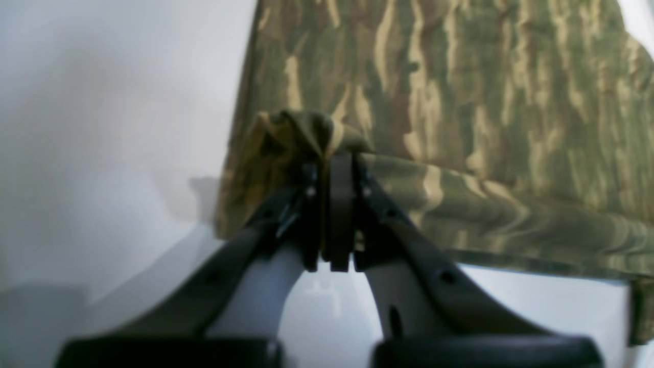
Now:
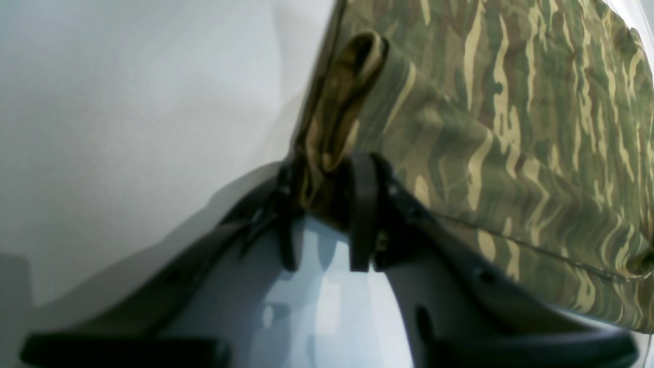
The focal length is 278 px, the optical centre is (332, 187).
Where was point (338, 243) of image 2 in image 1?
hidden
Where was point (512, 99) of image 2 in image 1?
[430, 73]
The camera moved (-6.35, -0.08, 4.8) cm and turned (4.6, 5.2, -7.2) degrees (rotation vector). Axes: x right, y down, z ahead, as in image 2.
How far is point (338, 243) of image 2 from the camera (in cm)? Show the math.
Same point in image 1: hidden, so can't triangulate
Estimated depth ~ 13.6 cm
